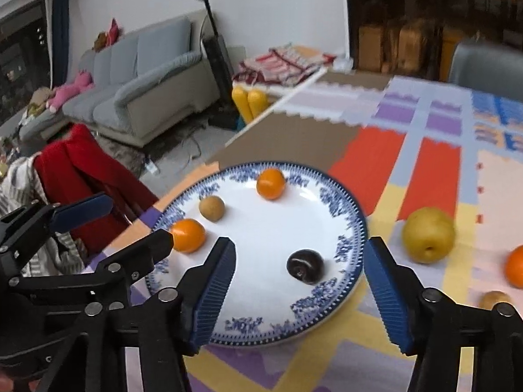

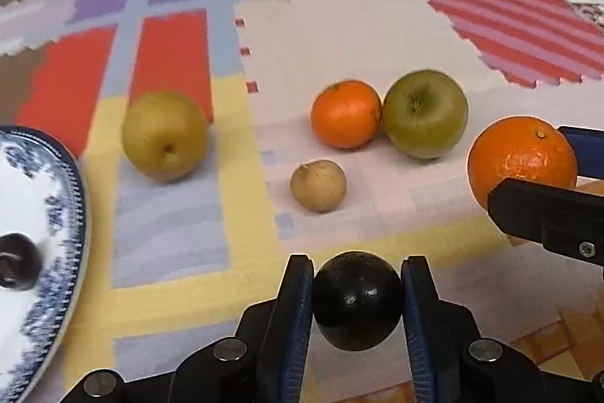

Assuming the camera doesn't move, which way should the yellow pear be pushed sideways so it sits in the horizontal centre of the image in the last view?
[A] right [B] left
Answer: A
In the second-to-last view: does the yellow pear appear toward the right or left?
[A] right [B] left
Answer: A
